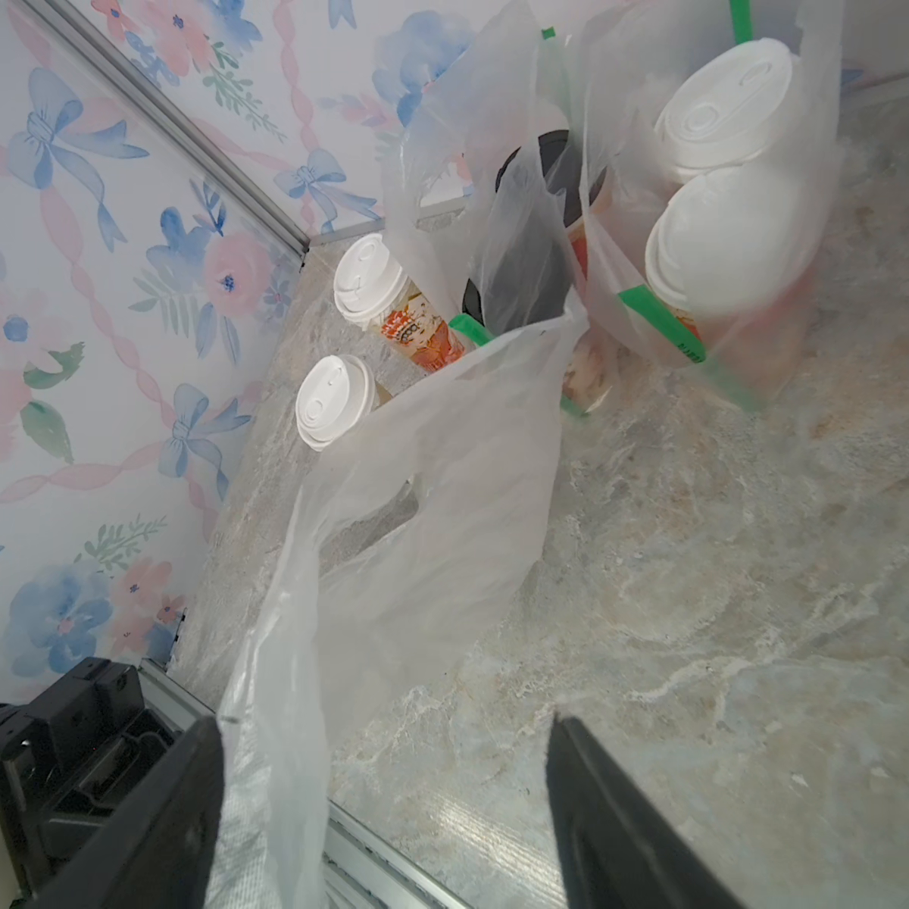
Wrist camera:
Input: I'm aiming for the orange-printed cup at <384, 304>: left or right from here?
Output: Pretty sure it's left.
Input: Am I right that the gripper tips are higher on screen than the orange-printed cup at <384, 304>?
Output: No.
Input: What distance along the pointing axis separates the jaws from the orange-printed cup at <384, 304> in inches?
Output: That'd be 17 inches.
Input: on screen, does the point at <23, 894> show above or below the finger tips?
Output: In the camera image, the point at <23, 894> is below the finger tips.
